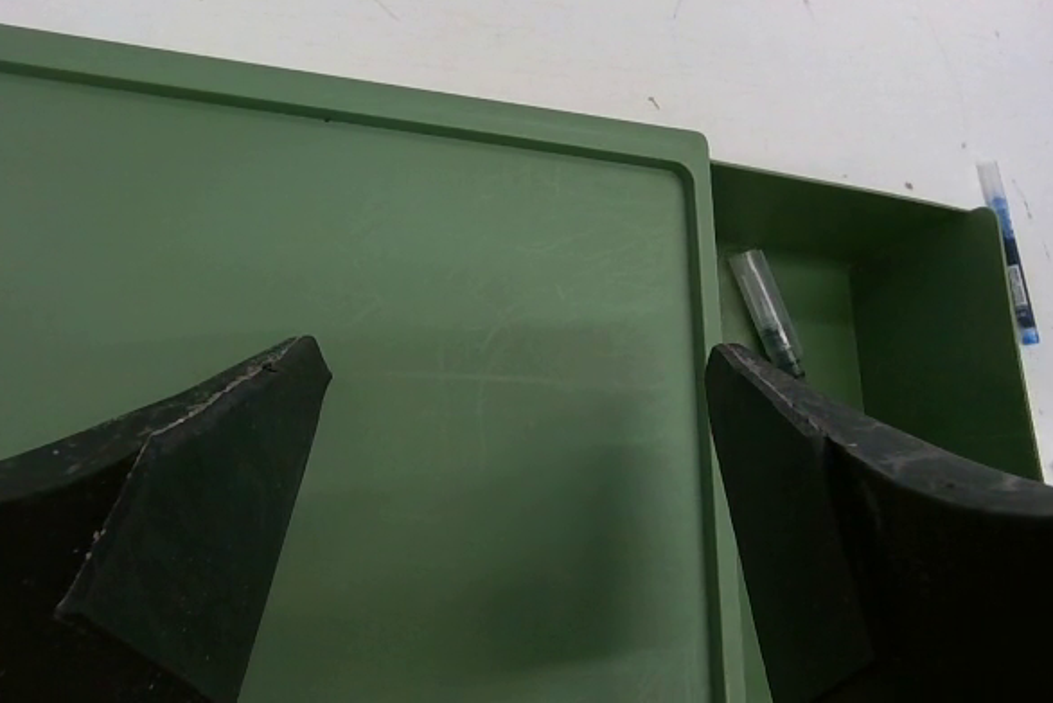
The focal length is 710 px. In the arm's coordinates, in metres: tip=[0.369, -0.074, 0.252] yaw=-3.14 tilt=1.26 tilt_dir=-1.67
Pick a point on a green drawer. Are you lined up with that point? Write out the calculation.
Green drawer: pixel (874, 308)
Spot straight below the gripper: (491, 375)
Error right in the image ≈ 0.167 m
Error up in the image ≈ 0.050 m
Image right, in the arm's axes = (cos(yaw), sin(yaw)) = (cos(-3.14), sin(-3.14)) = (-1.000, -0.002)
Image up, in the arm's axes = (-sin(yaw), cos(yaw)) = (0.002, -1.000)
Move = error right * image right + error up * image up = 0.167 * (-1.000, -0.002) + 0.050 * (0.002, -1.000) = (-0.167, -0.050) m
Goal = tip + move = (0.369, -0.074) + (-0.167, -0.050) = (0.202, -0.124) m
Length of the move = sqrt((-0.167)^2 + (-0.050)^2) = 0.174 m
Lined up (within 0.02 m)? 0.174 >= 0.02, so no
